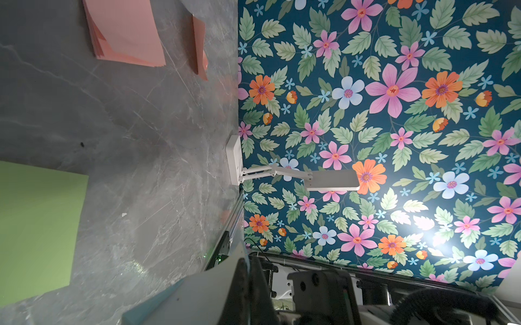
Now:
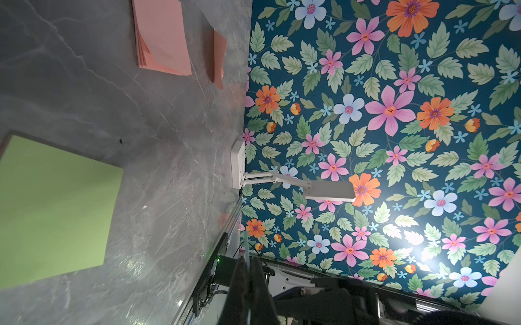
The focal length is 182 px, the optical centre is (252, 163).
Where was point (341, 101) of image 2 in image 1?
[339, 85]
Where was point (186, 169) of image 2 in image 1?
[173, 170]
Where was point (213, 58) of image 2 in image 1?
[195, 48]
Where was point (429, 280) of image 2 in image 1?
[441, 265]
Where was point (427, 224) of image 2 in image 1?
[438, 208]
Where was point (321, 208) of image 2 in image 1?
[324, 198]
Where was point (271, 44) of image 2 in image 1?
[261, 30]
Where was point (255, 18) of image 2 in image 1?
[242, 3]
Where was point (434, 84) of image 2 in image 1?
[440, 57]
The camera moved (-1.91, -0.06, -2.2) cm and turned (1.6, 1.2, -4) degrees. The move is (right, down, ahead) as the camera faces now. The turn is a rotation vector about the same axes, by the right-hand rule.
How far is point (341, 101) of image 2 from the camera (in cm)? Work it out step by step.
Match in image 1: (339, 85)
Lens distortion: small
Corrected for the turn = (339, 85) rotated by (-1.6, -1.2, 4) degrees = (338, 98)
Shift in x = 338 - 341 = -3 px, too small to triangulate
Estimated depth ~ 59.3 cm
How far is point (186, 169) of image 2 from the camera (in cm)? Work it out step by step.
Match in image 1: (173, 170)
Lens distortion: small
Corrected for the turn = (173, 170) rotated by (-1.6, -1.2, 4) degrees = (168, 169)
Shift in x = 168 - 186 = -18 px
Pixels from centre = 168 - 252 = -84 px
Depth = (focal length * move right - pixels from centre * move ahead) / shift = (182 * (-1.91) - (-84) * (-2.2)) / (-18) = (-347.62 - 184.8) / (-18) = -532.42 / (-18) = 29.6 cm
